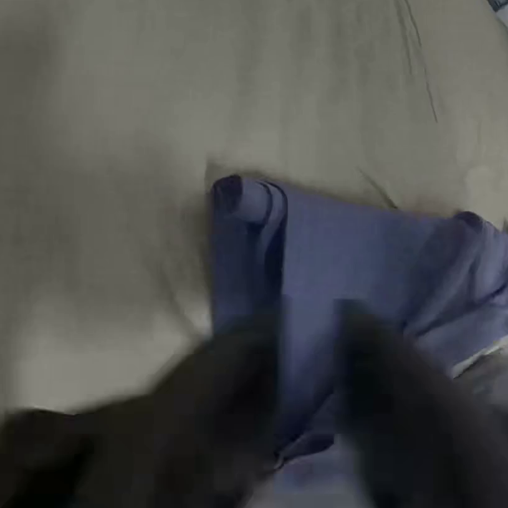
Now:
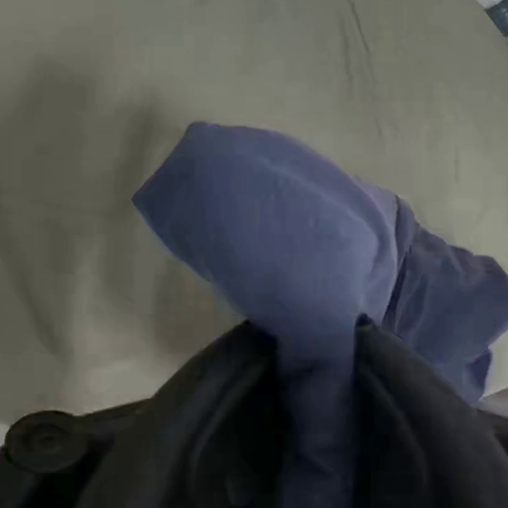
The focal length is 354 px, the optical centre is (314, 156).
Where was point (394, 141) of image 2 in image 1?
[441, 113]
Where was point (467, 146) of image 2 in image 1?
[484, 118]
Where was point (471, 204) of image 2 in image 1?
[491, 173]
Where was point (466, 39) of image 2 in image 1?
[471, 14]
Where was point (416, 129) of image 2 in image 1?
[453, 101]
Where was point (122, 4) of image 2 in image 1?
out of view
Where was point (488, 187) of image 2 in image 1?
[500, 157]
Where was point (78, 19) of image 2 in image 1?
out of view
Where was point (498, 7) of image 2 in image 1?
out of view
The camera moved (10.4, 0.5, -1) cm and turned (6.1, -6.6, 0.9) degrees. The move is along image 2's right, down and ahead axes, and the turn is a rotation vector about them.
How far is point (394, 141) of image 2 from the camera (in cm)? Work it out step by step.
Same point in image 1: (441, 113)
Lens distortion: too large to triangulate
Estimated depth ≈ 39.0 cm
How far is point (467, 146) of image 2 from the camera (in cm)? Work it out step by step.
Same point in image 1: (484, 118)
Lens distortion: too large to triangulate
Estimated depth ≈ 52.7 cm
